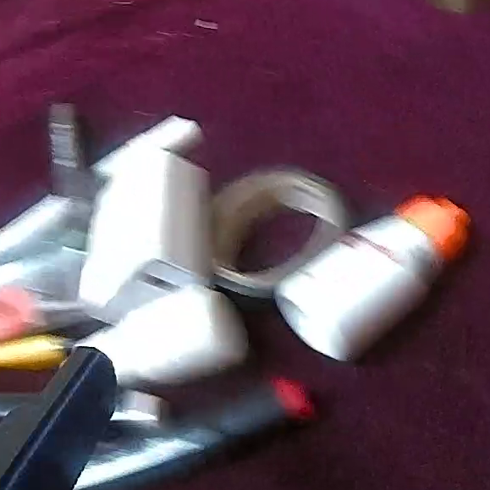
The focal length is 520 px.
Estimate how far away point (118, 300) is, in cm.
17.2
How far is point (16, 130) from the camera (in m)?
0.32
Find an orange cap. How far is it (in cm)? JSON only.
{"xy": [436, 224], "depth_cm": 17.5}
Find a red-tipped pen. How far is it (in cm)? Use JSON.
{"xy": [205, 432], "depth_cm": 14.8}
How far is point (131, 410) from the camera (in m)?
0.15
